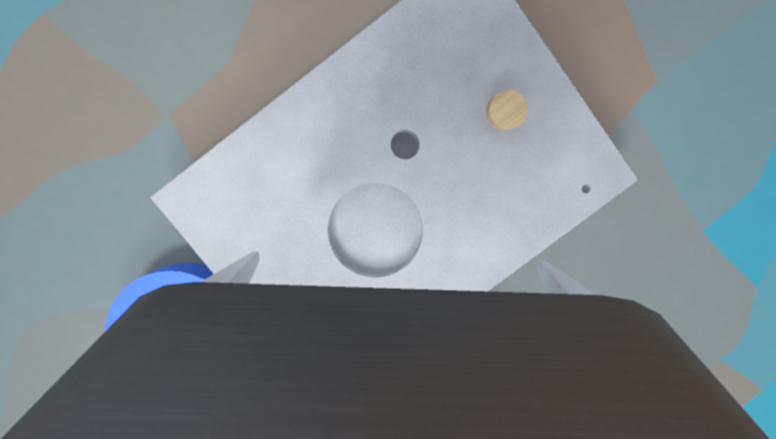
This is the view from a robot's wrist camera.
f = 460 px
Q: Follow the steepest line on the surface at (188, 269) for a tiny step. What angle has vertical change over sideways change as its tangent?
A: Roughly 89 degrees
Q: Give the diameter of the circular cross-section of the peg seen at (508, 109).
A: Roughly 1.7 cm
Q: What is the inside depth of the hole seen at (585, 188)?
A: Roughly 0.3 cm
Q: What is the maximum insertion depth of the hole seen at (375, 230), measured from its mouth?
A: Roughly 0.6 cm
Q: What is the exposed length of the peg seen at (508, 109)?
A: Roughly 0.7 cm
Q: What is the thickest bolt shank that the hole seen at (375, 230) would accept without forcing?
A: Roughly 4.3 cm
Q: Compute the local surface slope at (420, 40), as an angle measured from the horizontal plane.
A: Roughly 0 degrees
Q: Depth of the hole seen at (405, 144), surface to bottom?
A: Roughly 1.3 cm
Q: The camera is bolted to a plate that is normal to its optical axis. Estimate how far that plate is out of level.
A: Roughly 6 degrees
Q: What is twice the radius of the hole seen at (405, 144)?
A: Roughly 1.3 cm
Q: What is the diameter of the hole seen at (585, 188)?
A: Roughly 0.4 cm
